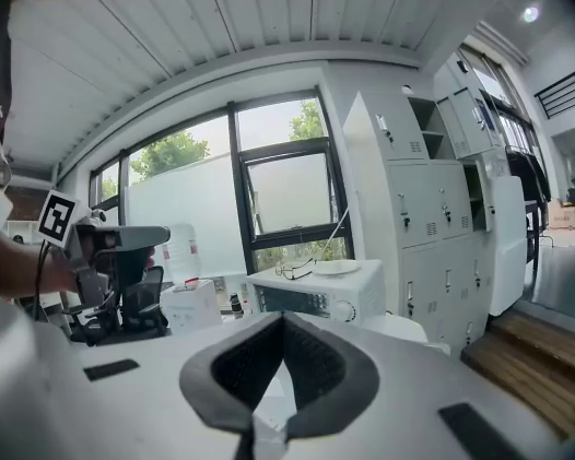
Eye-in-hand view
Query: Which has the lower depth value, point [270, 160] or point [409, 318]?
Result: Point [409, 318].
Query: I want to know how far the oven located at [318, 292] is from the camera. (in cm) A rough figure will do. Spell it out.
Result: Thirty-eight centimetres.
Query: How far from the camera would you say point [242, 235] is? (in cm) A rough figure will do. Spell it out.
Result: One hundred forty-three centimetres.
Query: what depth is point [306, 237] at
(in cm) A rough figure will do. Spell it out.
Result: One hundred forty-four centimetres.
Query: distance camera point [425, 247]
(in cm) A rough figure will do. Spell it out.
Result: Seventy-one centimetres.
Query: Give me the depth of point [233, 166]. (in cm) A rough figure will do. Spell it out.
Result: One hundred forty-four centimetres.
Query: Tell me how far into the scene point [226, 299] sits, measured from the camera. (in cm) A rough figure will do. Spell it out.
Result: One hundred fifty-four centimetres.
